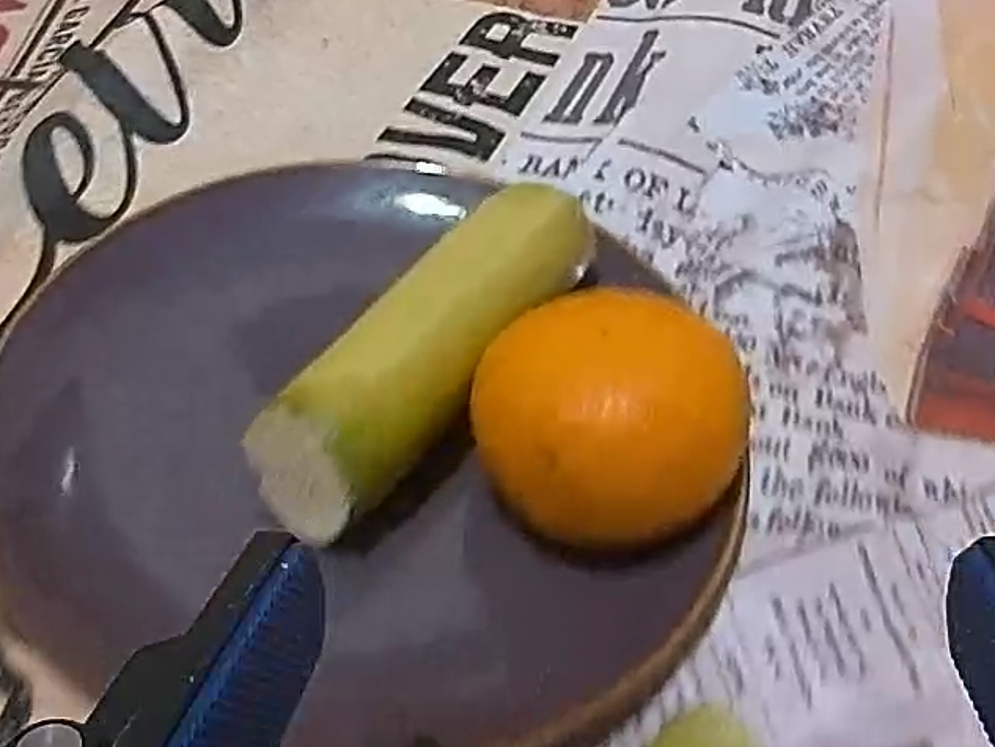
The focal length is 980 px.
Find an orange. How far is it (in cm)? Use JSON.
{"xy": [610, 403], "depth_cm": 19.9}
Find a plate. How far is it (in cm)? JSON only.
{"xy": [488, 651], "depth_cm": 19.8}
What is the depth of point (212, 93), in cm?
33.4
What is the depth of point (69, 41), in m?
0.343
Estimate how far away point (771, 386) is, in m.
0.260
